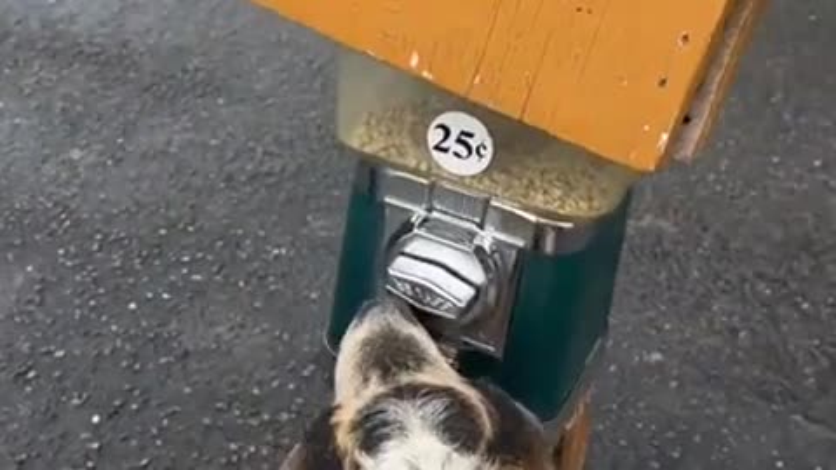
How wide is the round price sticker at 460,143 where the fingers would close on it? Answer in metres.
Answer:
0.041 metres
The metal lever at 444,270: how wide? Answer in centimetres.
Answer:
6.5 centimetres
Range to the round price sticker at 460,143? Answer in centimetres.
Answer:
149.6 centimetres
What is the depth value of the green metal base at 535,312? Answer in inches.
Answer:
64.0 inches
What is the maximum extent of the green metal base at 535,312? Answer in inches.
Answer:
6.7 inches
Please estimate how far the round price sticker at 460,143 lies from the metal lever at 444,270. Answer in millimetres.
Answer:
76 millimetres
